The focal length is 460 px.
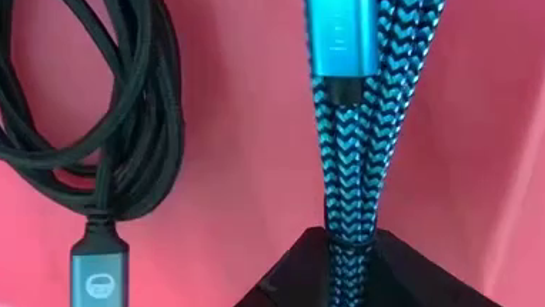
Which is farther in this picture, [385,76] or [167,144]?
[167,144]

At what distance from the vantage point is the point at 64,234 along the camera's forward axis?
17.4 centimetres

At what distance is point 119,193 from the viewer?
0.424 feet

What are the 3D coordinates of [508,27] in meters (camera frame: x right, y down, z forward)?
(0.056, -0.030, 0.107)

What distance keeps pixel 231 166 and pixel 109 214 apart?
1.45 inches

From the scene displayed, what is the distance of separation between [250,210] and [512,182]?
0.075 m

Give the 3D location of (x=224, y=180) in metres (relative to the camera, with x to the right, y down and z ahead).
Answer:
(-0.014, 0.008, 0.144)

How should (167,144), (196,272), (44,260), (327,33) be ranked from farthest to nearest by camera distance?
(44,260), (196,272), (167,144), (327,33)

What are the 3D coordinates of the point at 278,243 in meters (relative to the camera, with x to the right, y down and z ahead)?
(0.002, 0.028, 0.142)

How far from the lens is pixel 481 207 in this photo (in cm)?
11.8

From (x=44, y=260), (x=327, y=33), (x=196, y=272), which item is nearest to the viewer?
(x=327, y=33)

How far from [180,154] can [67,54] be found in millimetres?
59

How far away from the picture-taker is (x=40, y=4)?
153 millimetres

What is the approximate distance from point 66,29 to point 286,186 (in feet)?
0.279

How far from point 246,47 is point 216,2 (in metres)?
0.015

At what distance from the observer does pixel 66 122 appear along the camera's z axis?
160mm

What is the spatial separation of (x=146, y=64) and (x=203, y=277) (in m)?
0.074

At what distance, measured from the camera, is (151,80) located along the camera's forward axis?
12.2 centimetres

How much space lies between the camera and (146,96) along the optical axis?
0.404 feet

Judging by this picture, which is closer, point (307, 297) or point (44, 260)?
point (307, 297)

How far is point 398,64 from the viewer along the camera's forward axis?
7.1 cm

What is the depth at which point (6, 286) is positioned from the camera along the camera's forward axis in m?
0.192

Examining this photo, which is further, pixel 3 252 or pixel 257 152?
pixel 3 252
